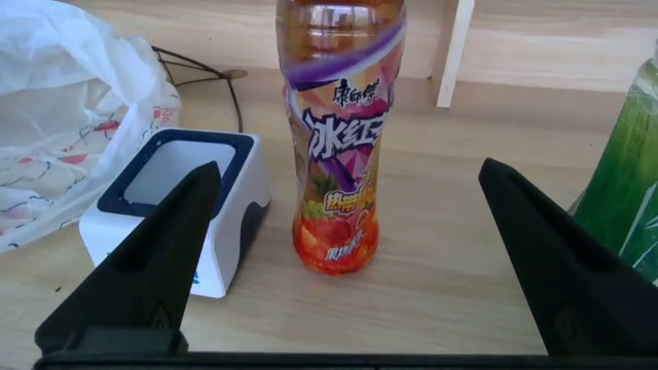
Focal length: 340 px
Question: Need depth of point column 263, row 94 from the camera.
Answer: 19.6 inches

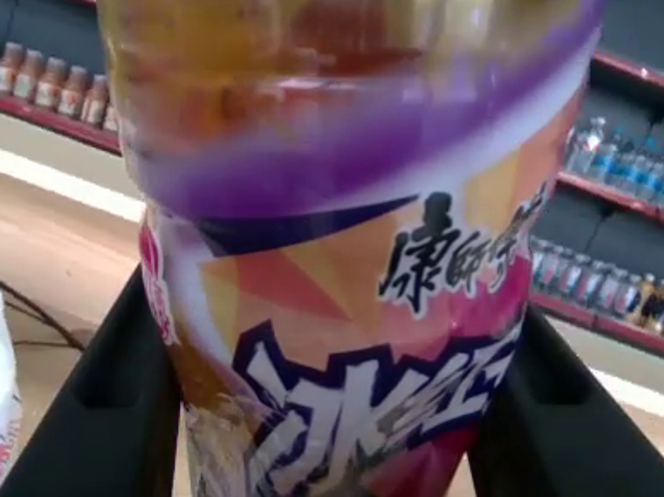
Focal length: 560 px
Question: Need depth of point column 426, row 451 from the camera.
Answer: 3.4 inches

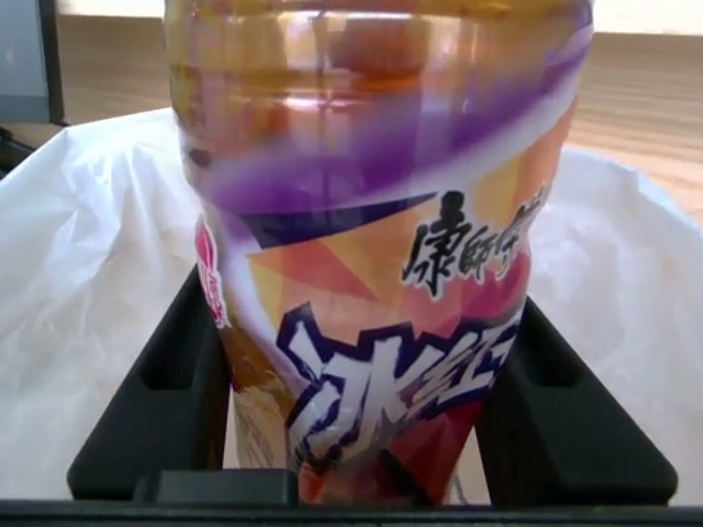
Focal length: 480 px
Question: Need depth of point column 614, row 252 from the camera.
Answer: 5.4 inches

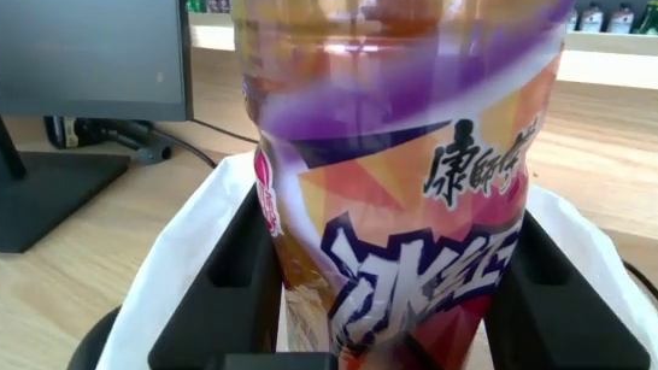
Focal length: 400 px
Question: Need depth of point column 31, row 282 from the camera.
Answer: 12.6 inches

